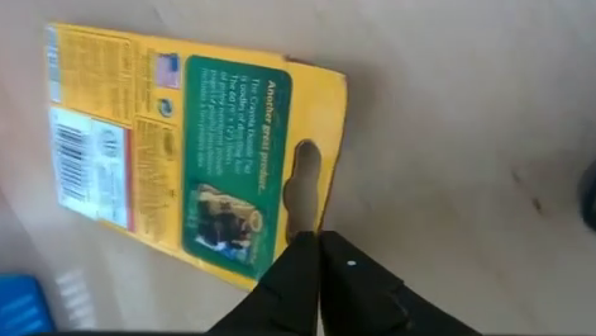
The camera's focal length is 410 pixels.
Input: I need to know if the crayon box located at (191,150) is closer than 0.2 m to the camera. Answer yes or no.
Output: yes
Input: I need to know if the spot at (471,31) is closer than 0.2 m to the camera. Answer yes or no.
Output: yes
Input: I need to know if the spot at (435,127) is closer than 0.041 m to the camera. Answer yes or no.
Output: no
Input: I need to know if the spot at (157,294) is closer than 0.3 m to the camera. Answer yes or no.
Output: yes
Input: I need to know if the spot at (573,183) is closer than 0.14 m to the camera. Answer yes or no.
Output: yes
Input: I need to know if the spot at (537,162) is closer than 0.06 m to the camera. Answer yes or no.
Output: no
